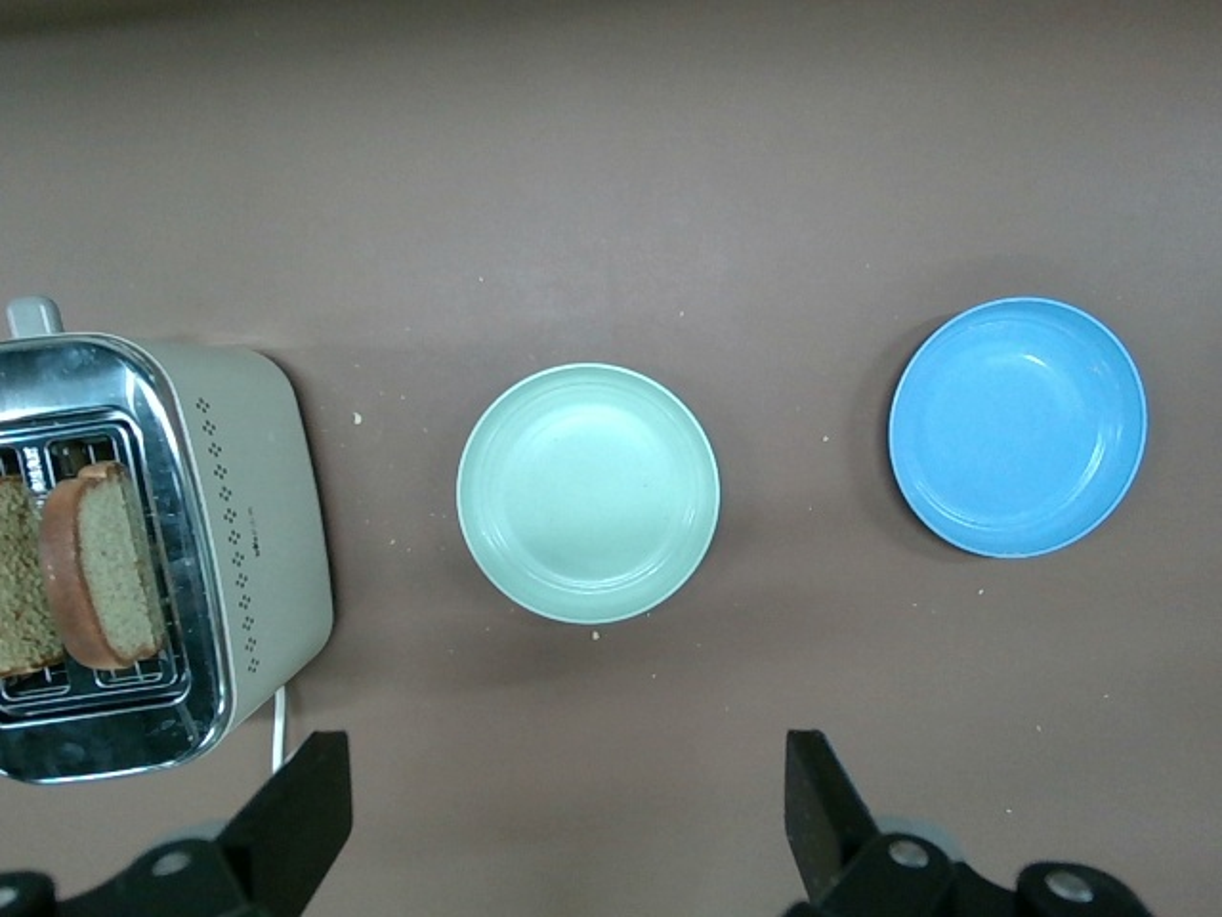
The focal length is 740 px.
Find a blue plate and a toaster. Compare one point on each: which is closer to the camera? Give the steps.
Blue plate: pixel (1020, 400), depth: about 57.2 cm
Toaster: pixel (201, 421), depth: about 42.5 cm
Depths: 42.5 < 57.2
Closer: toaster
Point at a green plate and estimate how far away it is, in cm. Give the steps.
Location: (587, 472)
Edge pixels: (472, 436), (705, 552)
Size in pixels = sqrt((705 - 472)^2 + (552 - 436)^2) = 260 px
Actual size: about 19.8 cm
Distance = focal length * actual size / size in pixels = 740 * 19.8 / 260 = 56.4 cm
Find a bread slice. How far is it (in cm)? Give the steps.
Location: (96, 553)
Edge pixels: (79, 472), (118, 667)
Size in pixels = sqrt((118 - 79)^2 + (667 - 472)^2) = 199 px
Actual size: about 10.3 cm
Distance = focal length * actual size / size in pixels = 740 * 10.3 / 199 = 38.3 cm
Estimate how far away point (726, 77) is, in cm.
55.4
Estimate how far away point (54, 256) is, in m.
0.564
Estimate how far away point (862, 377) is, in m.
0.577
